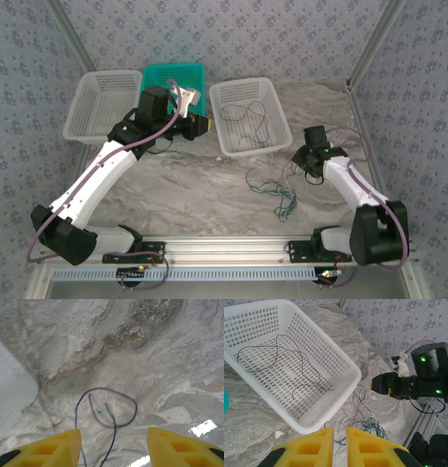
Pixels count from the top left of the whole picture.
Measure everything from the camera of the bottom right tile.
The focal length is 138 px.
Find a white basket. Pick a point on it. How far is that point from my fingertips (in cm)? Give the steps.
Where the fingertips would meet: at (339, 434), depth ≈ 9.3 cm
White basket: at (344, 360), depth ≈ 43.2 cm
Forward = object depth − fingertip depth = 43.2 − 9.3 = 33.9 cm
Right of the fingertips ≈ 2.0 cm
Down from the fingertips ≈ -10.5 cm
Total distance = √(forward² + right² + down²) = √(33.9² + 2.0² + (-10.5)²) = 35.5 cm
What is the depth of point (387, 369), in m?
0.681
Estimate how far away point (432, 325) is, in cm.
56.6
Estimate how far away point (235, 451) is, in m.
0.290
